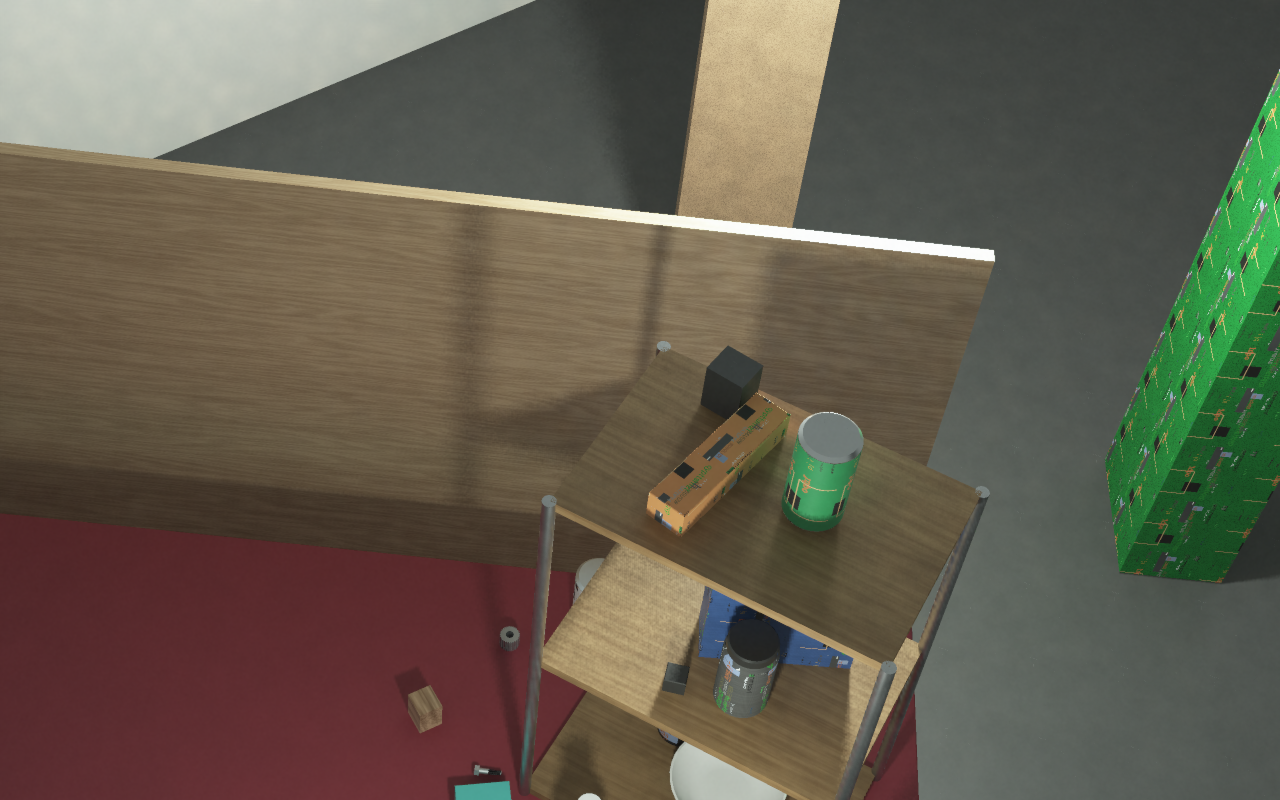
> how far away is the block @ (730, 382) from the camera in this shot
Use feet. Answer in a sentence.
Seen from the camera, the block @ (730, 382) lies at a depth of 6.4 ft.
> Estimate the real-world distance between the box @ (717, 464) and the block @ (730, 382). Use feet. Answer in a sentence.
Measured in 3D, the distance from the box @ (717, 464) to the block @ (730, 382) is 0.3 ft.
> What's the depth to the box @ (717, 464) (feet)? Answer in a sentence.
Measured from the camera, the box @ (717, 464) is 6.3 ft away.
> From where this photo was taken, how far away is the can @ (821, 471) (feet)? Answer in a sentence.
The z-distance from the camera to the can @ (821, 471) is 6.0 ft.
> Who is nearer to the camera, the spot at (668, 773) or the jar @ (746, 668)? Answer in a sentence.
Between the spot at (668, 773) and the jar @ (746, 668), the one closer to the camera is the jar @ (746, 668).
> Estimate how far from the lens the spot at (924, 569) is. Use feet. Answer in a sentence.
The picture puts the spot at (924, 569) at a depth of 6.2 ft.
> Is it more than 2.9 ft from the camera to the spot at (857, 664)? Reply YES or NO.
YES
